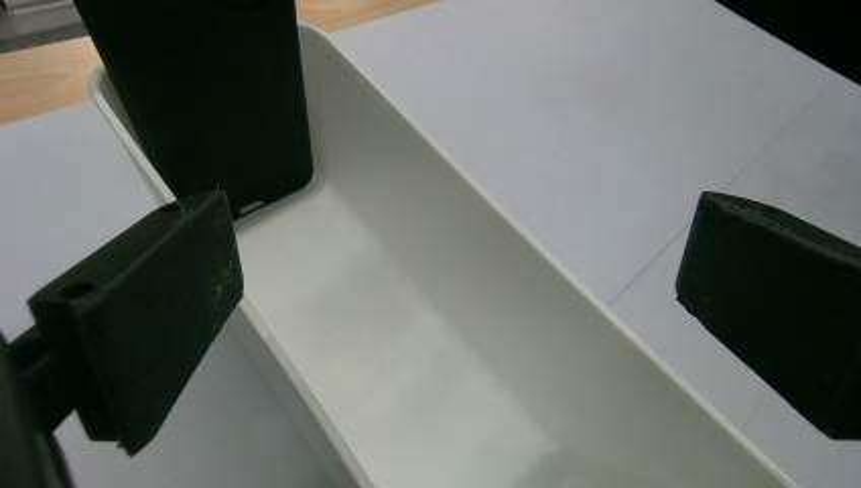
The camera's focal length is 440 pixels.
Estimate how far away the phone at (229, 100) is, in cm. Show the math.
Physical size ≈ 7.5 cm
Edge pixels: (129, 112), (302, 92)
Size in the image = √((302 - 129)² + (112 - 92)²) = 174 px
Depth = focal length · physical size / size in the image = 440 · 7.5 / 174 = 19.0 cm
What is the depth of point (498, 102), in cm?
35.3
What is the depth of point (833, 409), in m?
0.064
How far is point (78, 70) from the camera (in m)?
0.318
